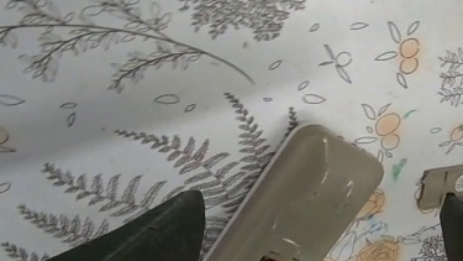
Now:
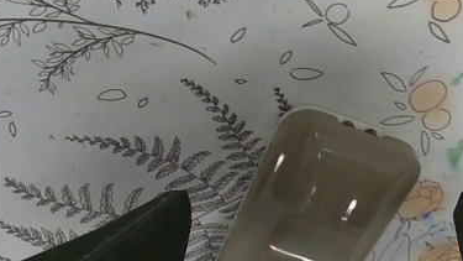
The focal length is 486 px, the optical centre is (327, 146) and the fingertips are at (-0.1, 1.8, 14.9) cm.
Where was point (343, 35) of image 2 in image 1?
[344, 74]
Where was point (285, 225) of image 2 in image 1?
[290, 213]
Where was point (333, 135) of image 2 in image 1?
[337, 144]
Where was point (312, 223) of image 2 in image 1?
[309, 212]
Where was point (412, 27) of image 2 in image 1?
[387, 75]
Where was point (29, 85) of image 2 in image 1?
[100, 83]
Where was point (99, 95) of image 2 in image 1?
[156, 98]
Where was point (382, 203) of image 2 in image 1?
[359, 199]
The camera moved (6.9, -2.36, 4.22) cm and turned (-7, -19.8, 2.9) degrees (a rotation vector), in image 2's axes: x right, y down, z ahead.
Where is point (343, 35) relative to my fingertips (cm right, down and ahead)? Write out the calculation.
In image 1: (344, 74)
Lens distortion: small
Corrected for the turn = (344, 74) rotated by (7, 19.8, -2.9) degrees = (519, -2)
Shift in x = 519 - 343 = 176 px
Pixels from centre = 519 - 327 = 192 px
Depth = (focal length * move right - pixels from centre * move ahead) / shift = (486 * 6.9 - 192 * 4.22) / 176 = (3353.4 - 810.24) / 176 = 2543.16 / 176 = 14.4 cm
Right of the camera = (x - centre x) * depth / focal length = (343 - 327) * 14.4 / 486 = 0.5 cm
Down from the camera = (y - centre y) * depth / focal length = (35 - 146) * 14.4 / 486 = -3.3 cm
From the fingertips = (right, down, depth) - fingertips = (0.5, -3.3, 14.4) - (-0.1, 1.8, 14.9) = (0.6, -5.1, -0.5) cm
Would the fingertips close on that exact spot? no
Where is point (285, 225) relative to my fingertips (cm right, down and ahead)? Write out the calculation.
In image 1: (290, 213)
Lens distortion: small
Corrected for the turn = (290, 213) rotated by (7, 19.8, -2.9) degrees = (463, 151)
Shift in x = 463 - 285 = 178 px
Pixels from centre = 463 - 327 = 136 px
Depth = (focal length * move right - pixels from centre * move ahead) / shift = (486 * 6.9 - 136 * 4.22) / 178 = (3353.4 - 573.92) / 178 = 2779.48 / 178 = 15.6 cm
Right of the camera = (x - centre x) * depth / focal length = (285 - 327) * 15.6 / 486 = -1.3 cm
Down from the camera = (y - centre y) * depth / focal length = (225 - 146) * 15.6 / 486 = 2.5 cm
From the fingertips = (right, down, depth) - fingertips = (-1.3, 2.5, 15.6) - (-0.1, 1.8, 14.9) = (-1.2, 0.7, 0.7) cm
Would the fingertips close on that exact spot? yes
